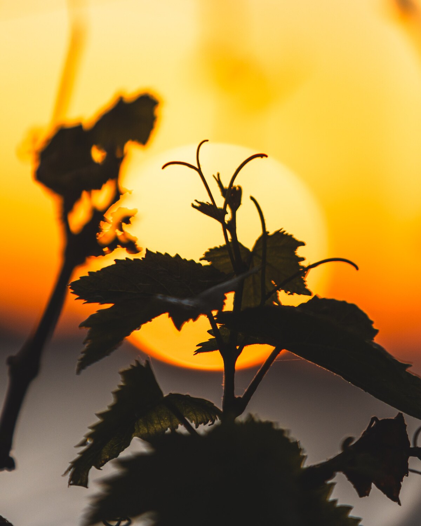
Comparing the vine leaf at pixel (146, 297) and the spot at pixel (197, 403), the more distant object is the spot at pixel (197, 403).
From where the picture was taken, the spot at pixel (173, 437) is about 10 inches away.
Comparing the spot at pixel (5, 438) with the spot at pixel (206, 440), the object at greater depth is the spot at pixel (5, 438).
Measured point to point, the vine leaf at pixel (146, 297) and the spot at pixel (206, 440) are 3 inches apart.
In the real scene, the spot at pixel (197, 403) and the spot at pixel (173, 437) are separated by 3 inches, point to point.
